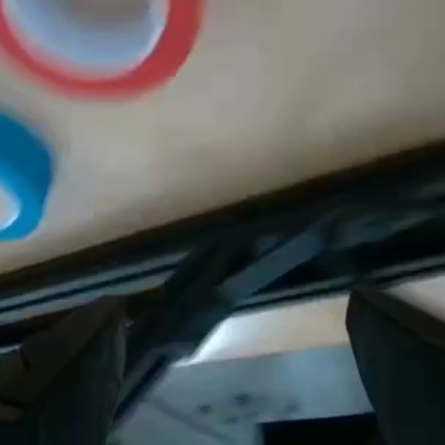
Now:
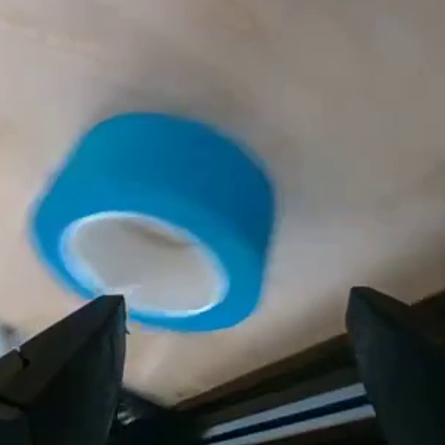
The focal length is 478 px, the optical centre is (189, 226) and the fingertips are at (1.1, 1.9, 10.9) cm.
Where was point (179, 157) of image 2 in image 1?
out of view
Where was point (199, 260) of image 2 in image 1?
out of view
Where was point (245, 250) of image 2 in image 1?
[34, 197]
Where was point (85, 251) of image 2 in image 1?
out of view
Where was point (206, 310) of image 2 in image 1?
[2, 229]
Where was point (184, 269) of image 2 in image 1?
out of view
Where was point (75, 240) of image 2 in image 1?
out of view
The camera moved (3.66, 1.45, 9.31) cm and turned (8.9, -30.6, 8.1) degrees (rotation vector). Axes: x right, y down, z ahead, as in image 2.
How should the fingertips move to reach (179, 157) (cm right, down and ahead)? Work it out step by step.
Match in image 1: out of view, so can't triangulate
Depth ≈ 10.9 cm
Right of the camera = (x - centre x) × depth / focal length = (179 - 189) × 10.9 / 478 = -0.2 cm
Down from the camera = (y - centre y) × depth / focal length = (157 - 226) × 10.9 / 478 = -1.6 cm
Offset = (right, down, depth) - fingertips = (-0.2, -1.6, 10.9) - (1.1, 1.9, 10.9) = (-1.3, -3.5, 0.0) cm
Between the fingers? no
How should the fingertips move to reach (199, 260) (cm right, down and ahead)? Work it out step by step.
Match in image 1: out of view, so can't triangulate
Depth ≈ 12.9 cm
Right of the camera = (x - centre x) × depth / focal length = (199 - 189) × 12.9 / 478 = 0.3 cm
Down from the camera = (y - centre y) × depth / focal length = (260 - 226) × 12.9 / 478 = 0.9 cm
Offset = (right, down, depth) - fingertips = (0.3, 0.9, 12.9) - (1.1, 1.9, 10.9) = (-0.8, -1.0, 2.0) cm
Between the fingers? no
